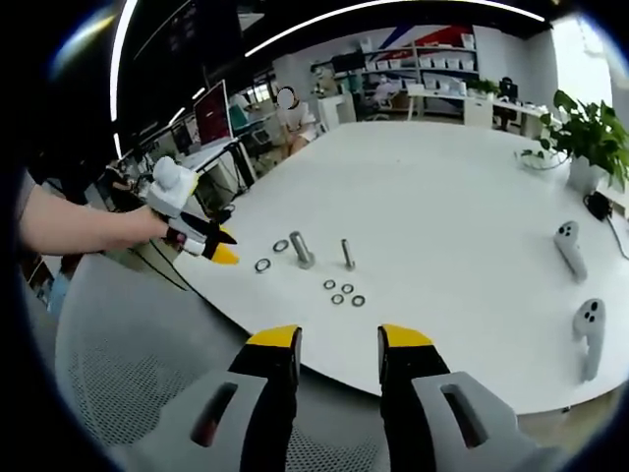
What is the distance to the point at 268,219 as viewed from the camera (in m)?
0.513

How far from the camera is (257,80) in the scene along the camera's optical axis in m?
3.992

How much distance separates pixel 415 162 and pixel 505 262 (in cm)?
41.7

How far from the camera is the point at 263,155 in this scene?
3.547 metres

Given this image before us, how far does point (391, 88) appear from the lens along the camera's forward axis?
4.184 metres

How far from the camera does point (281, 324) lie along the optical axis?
0.940 feet

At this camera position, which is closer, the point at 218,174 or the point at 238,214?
the point at 238,214

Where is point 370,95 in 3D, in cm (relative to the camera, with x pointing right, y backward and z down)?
(96.3, -409.6, -336.9)

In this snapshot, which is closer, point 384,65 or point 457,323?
point 457,323

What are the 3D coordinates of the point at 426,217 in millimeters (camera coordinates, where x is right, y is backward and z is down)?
(192, -384, -37)

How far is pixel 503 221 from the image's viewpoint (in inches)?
12.54

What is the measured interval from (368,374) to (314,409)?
7.9 centimetres

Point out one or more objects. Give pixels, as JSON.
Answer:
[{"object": "mesh chair", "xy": [128, 375]}]

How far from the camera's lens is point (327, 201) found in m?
0.512

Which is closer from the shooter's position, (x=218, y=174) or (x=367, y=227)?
(x=367, y=227)

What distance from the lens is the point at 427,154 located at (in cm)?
60.6

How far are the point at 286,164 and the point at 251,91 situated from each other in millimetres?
5068

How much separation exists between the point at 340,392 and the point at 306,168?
67.8 cm
